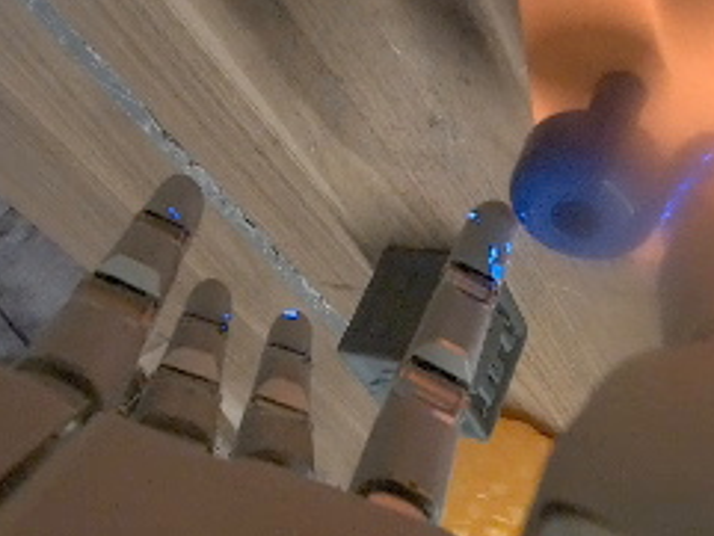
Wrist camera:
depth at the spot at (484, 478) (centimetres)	35.3
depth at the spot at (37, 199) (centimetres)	45.5
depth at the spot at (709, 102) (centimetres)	15.7
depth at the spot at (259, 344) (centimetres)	48.7
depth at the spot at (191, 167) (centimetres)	31.9
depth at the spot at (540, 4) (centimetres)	15.5
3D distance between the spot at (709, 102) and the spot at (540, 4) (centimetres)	4.4
